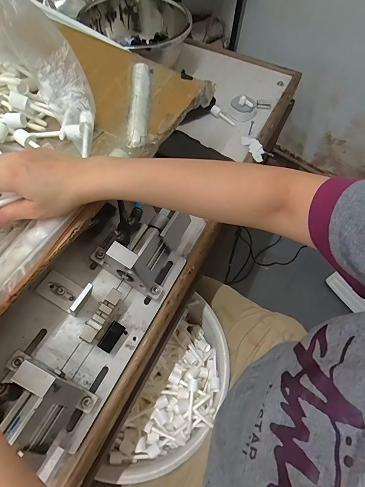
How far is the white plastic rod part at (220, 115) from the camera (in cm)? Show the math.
Edges: (212, 106), (234, 126)
Physical size ≈ 6.7 cm
Apparent size = √((234 − 212)² + (126 − 106)²) = 30 px
Focal length ≈ 290 px
Depth = focal length × physical size / apparent size = 290 × 6.7 / 30 = 64.8 cm
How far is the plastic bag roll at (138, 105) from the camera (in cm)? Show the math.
Edges: (142, 62), (135, 148)
Physical size ≈ 12.4 cm
Apparent size = √((142 − 135)² + (148 − 62)²) = 86 px
Depth = focal length × physical size / apparent size = 290 × 12.4 / 86 = 41.8 cm
